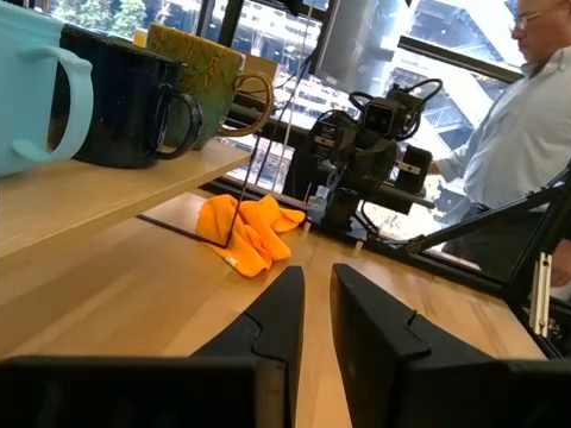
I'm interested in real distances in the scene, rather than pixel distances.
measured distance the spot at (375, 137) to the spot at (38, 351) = 19.7 inches.
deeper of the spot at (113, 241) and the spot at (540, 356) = The spot at (540, 356).
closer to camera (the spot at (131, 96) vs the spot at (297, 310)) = The spot at (297, 310).
